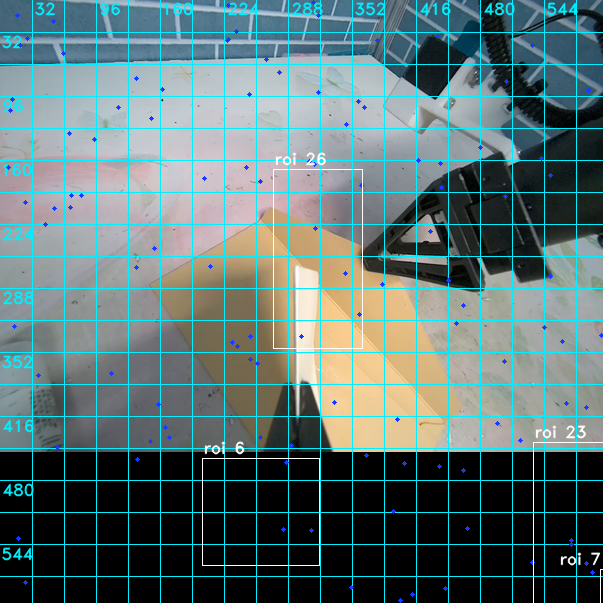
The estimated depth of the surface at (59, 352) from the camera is 15.0 centimeters.
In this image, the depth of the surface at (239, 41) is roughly 46.8 centimeters.
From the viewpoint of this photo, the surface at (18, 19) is 30.0 centimeters away.
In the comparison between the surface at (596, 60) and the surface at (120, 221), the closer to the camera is the surface at (120, 221).
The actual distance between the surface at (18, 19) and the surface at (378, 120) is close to 48.3 centimeters.
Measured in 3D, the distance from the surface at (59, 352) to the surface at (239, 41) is 49.4 centimeters.
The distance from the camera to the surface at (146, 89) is 33.1 centimeters.
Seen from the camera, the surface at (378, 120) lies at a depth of 45.7 centimeters.
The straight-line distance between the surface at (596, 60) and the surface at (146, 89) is 67.0 centimeters.
